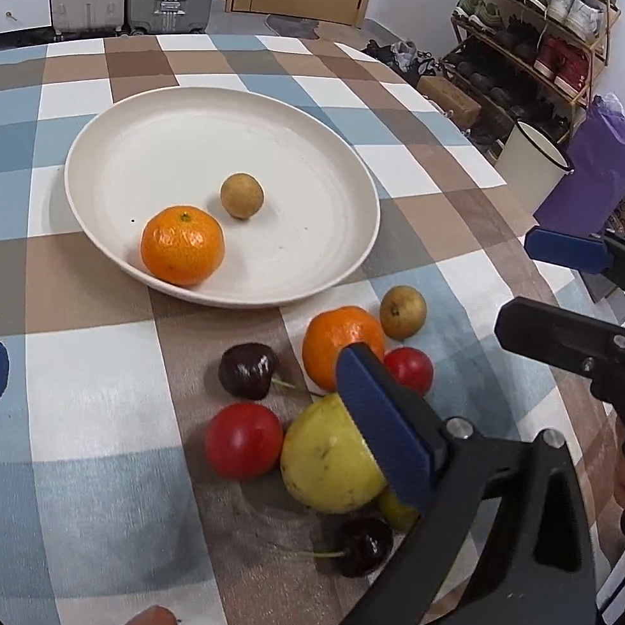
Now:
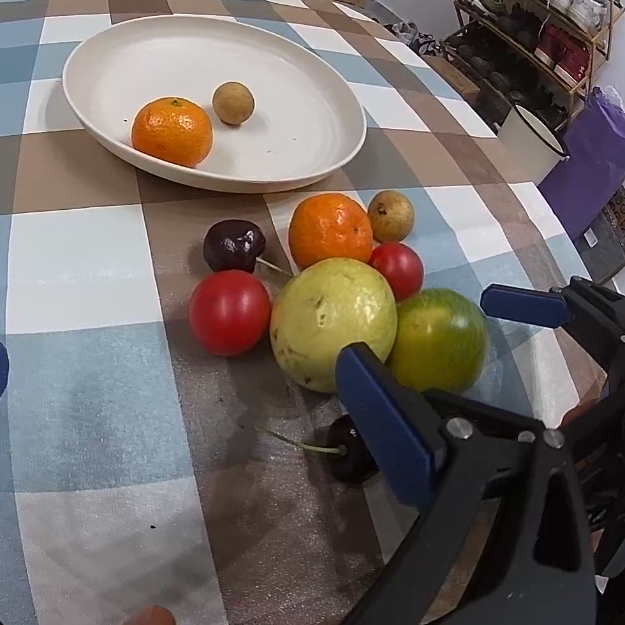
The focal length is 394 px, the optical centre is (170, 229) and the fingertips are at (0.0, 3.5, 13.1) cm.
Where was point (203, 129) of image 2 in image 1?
[214, 243]
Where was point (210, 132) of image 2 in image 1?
[221, 245]
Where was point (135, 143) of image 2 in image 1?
[145, 263]
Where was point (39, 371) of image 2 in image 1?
[66, 494]
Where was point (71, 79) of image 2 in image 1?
[74, 177]
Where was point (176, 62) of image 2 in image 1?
[181, 142]
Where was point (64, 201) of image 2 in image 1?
[76, 319]
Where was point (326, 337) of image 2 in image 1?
[328, 483]
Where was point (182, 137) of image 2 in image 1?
[193, 257]
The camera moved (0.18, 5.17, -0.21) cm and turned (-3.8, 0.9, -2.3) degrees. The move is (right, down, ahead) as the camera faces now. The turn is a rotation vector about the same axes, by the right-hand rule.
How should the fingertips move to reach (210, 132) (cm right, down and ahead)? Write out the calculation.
In image 1: (221, 245)
Lens distortion: small
Corrected for the turn = (221, 245) rotated by (3.8, -0.9, 2.3) degrees = (215, 221)
Disparity in y = 221 − 132 = 89 px
Pixels from centre = 221 − 229 = -8 px
Depth = (focal length × move down − pixels from centre × move ahead) ÷ disparity = (394 × 5.17 − (-8) × (-0.21)) ÷ 89 = (2036.98 − 1.68) ÷ 89 = 2035.3 ÷ 89 = 22.9 cm
Right of the camera = (x − centre x) × depth ÷ focal length = (210 − 170) × 22.9 ÷ 394 = 2.3 cm
Down from the camera = (y − centre y) × depth ÷ focal length = (132 − 229) × 22.9 ÷ 394 = -5.6 cm
From the fingertips = (right, down, depth) − fingertips = (2.3, -5.6, 22.9) − (0.0, 3.5, 13.1) = (2.3, -9.1, 9.8) cm
If I closed now, would that point be between the fingertips? no
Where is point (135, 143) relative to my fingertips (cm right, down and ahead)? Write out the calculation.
In image 1: (145, 263)
Lens distortion: small
Corrected for the turn = (145, 263) rotated by (3.8, -0.9, 2.3) degrees = (138, 236)
Disparity in y = 236 − 143 = 93 px
Pixels from centre = 236 − 229 = 7 px
Depth = (focal length × move down − pixels from centre × move ahead) ÷ disparity = (394 × 5.17 − 7 × (-0.21)) ÷ 93 = (2036.98 − (-1.47)) ÷ 93 = 2038.45 ÷ 93 = 21.9 cm
Right of the camera = (x − centre x) × depth ÷ focal length = (135 − 170) × 21.9 ÷ 394 = -1.9 cm
Down from the camera = (y − centre y) × depth ÷ focal length = (143 − 229) × 21.9 ÷ 394 = -4.8 cm
From the fingertips = (right, down, depth) − fingertips = (-1.9, -4.8, 21.9) − (0.0, 3.5, 13.1) = (-1.9, -8.3, 8.8) cm
If I closed now, would that point be between the fingertips? no
